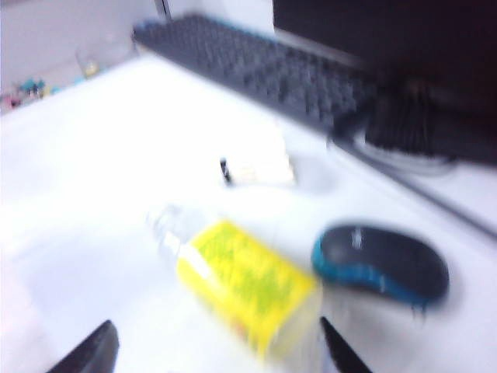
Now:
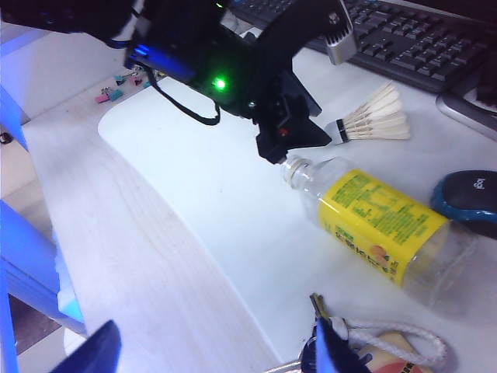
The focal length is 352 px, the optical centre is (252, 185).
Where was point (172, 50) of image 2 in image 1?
moved
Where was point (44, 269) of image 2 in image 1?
out of view
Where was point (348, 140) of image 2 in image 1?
[234, 182]
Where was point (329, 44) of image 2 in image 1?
moved
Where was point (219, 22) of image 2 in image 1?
moved
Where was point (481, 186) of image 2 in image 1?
[358, 241]
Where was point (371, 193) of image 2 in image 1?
[237, 251]
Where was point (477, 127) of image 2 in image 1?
[364, 173]
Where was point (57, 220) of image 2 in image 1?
out of view
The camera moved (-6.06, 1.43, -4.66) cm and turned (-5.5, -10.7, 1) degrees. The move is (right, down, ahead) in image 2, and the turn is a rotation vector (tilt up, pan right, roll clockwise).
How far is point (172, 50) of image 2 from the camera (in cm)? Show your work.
Match in image 1: it moved, so can't triangulate
Depth by eye ≈ 24.9 cm
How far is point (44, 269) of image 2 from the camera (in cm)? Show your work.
Match in image 1: out of view, so can't triangulate
Depth by eye ≈ 110.9 cm
